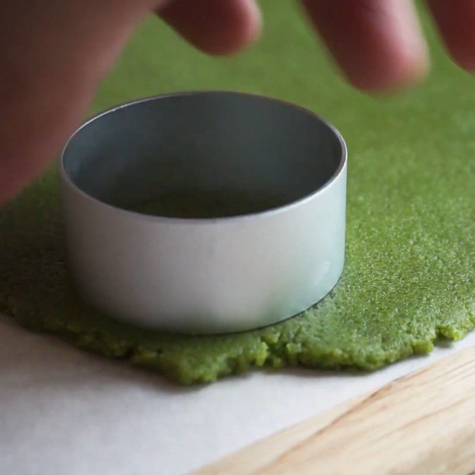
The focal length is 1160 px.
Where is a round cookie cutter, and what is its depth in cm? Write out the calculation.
Position in the image: (207, 246)
Edges: (65, 212), (345, 208)
Apparent span = √((345 − 65)² + (212 − 208)²) = 280 px
True span ≈ 5.2 cm
Distance = focal length × true span ÷ apparent span = 1160 × 5.2 ÷ 280 = 21.5 cm
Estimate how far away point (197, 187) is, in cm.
24.8
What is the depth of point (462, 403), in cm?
19.9
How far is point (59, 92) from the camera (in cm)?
17.7
